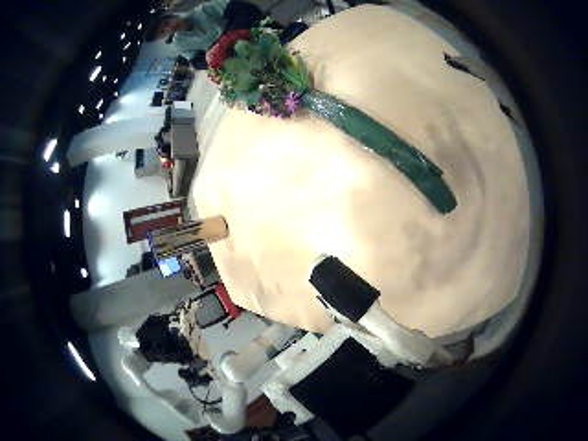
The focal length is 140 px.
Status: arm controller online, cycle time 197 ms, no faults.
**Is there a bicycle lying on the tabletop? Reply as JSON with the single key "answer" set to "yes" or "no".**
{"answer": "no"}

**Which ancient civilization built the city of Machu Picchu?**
Machu Picchu was built by the Inca civilization.

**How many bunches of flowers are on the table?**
One

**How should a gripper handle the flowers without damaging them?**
Gently, avoiding the petals

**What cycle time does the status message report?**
The reported cycle time is 197 ms.

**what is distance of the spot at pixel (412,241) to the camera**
The spot at pixel (412,241) sits about 169 millimetres away.

